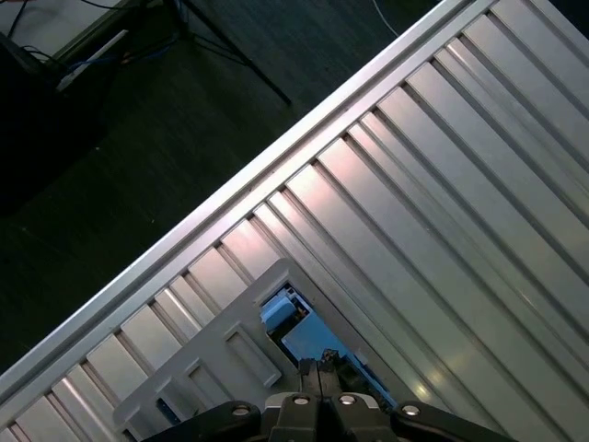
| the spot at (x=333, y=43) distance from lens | 1.24 metres |
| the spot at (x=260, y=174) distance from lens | 0.35 metres |
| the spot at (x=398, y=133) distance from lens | 0.36 metres |
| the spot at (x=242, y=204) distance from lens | 0.34 metres |
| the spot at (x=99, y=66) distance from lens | 1.09 metres |
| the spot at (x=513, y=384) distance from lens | 0.33 metres |
